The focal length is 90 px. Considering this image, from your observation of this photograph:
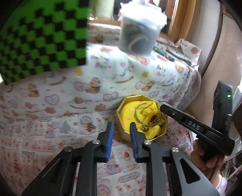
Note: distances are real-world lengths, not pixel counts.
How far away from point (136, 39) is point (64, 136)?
9.75 inches

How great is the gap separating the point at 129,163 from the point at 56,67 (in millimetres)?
209

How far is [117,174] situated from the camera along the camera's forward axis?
0.448ft

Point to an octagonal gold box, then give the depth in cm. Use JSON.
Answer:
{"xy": [126, 132], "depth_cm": 16.5}

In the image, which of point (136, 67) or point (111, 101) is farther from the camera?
point (111, 101)

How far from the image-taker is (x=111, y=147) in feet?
0.580

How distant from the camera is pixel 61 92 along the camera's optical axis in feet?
0.509

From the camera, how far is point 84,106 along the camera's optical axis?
0.679ft

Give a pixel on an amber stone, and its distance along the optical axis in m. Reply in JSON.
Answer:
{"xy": [153, 119], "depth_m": 0.210}

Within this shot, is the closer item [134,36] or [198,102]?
[134,36]

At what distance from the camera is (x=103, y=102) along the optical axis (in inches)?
8.41

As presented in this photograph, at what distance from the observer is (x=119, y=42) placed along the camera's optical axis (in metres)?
0.169

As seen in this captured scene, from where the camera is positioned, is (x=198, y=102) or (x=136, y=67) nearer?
(x=136, y=67)

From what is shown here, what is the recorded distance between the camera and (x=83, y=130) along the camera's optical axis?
0.190m

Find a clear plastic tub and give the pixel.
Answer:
(140, 30)

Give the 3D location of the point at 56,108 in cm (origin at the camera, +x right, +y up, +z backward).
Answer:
(-14.7, -1.7, -17.8)

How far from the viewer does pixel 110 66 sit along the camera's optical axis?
5.83 inches

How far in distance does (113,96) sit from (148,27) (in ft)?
0.536

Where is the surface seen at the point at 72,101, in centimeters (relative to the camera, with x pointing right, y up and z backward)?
(-10.5, -0.2, -18.2)

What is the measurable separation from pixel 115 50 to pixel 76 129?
188 millimetres
